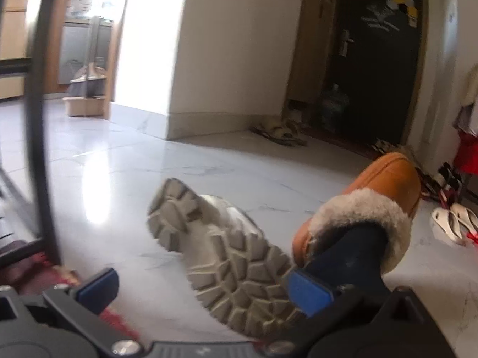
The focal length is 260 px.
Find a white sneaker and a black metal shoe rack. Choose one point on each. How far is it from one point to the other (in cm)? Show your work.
White sneaker: at (236, 273), depth ≈ 27.2 cm
Black metal shoe rack: at (36, 215), depth ≈ 24.8 cm
Gap in the image plane ≈ 22.9 cm
Depth gap = 27.2 - 24.8 = 2.4 cm
Distance = √(gap in the image plane² + depth gap²) = √(22.9² + 2.4²) = 23.0 cm
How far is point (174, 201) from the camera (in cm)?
34.5
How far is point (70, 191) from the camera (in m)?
0.488
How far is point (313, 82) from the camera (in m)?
1.897
